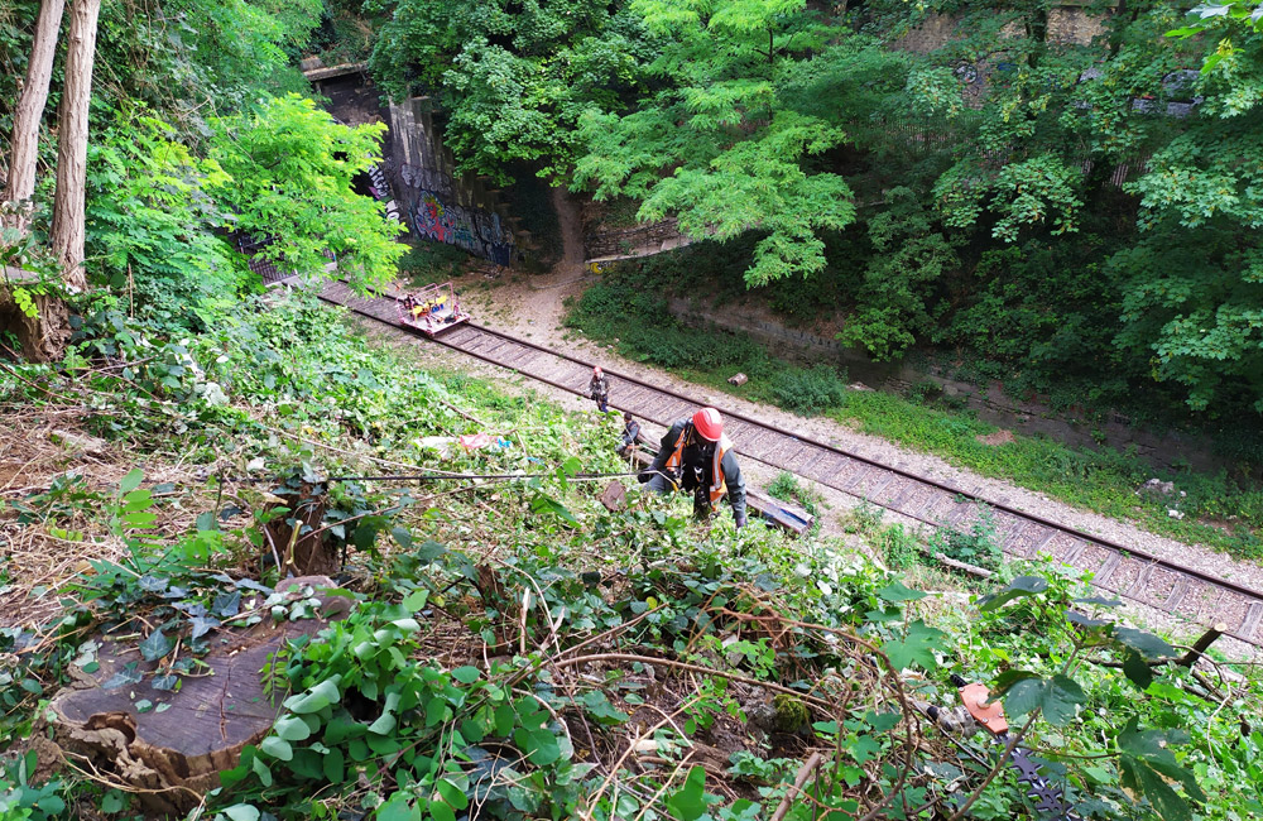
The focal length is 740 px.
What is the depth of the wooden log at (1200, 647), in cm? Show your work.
Edges: (1223, 623), (1182, 665)
Physical size: about 26.1 cm
Size in pixels = sqrt((1223 - 1182)^2 + (665 - 623)^2) = 59 px
Distance from the camera = focal length * physical size / size in pixels = 740 * 26.1 / 59 = 327.4 cm
